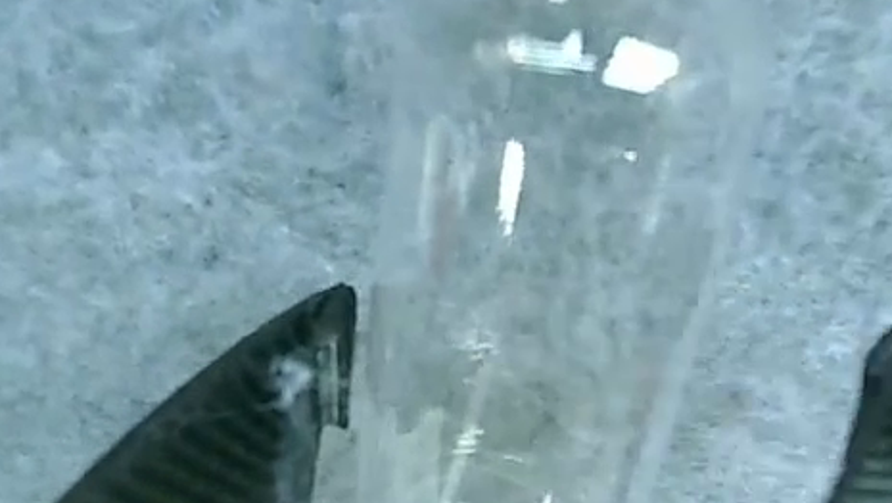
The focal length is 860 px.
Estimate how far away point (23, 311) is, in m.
0.141
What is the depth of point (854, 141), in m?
0.118
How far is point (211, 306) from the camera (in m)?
0.138
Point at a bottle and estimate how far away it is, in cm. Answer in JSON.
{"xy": [578, 89], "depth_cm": 11.8}
